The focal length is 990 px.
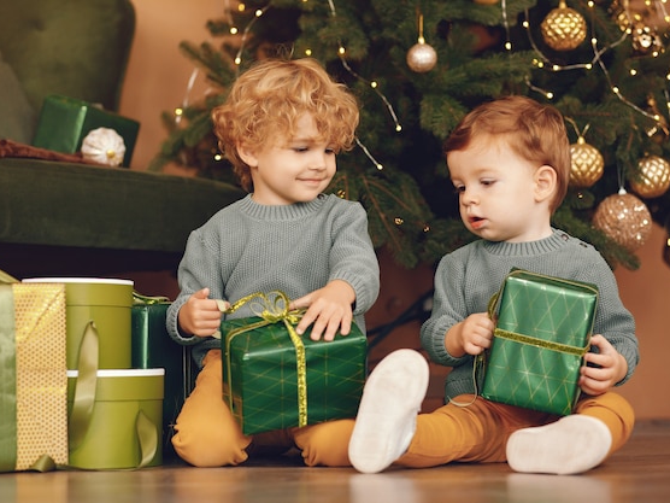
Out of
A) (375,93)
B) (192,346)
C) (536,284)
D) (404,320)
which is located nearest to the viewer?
(536,284)

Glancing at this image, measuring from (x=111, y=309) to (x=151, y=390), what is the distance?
0.48 feet

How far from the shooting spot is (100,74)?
2.83 meters

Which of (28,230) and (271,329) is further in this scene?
(28,230)

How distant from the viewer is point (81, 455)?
4.98ft

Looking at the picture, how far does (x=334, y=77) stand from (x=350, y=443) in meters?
1.01

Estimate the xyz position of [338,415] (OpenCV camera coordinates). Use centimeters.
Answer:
(0, 25, 152)

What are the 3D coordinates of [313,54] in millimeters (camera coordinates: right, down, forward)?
(-49, -456, 2293)

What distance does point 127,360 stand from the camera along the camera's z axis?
5.31ft

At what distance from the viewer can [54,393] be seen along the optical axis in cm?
150

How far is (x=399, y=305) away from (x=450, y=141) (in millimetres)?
1303

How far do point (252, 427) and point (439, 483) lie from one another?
32 centimetres

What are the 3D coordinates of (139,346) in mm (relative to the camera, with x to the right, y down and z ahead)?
(-343, 167, 1729)

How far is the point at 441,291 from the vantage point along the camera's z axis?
5.82 ft

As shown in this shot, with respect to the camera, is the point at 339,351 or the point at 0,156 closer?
the point at 339,351

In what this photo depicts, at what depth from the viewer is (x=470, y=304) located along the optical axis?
1.76m

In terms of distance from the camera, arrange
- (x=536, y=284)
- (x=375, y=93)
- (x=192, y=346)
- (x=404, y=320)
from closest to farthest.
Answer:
1. (x=536, y=284)
2. (x=192, y=346)
3. (x=375, y=93)
4. (x=404, y=320)

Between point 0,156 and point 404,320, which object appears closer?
point 0,156

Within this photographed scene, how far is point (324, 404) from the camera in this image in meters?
1.51

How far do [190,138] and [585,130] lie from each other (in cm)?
96

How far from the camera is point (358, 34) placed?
2.24 m

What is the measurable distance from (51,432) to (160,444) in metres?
0.18

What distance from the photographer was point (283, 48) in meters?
2.46
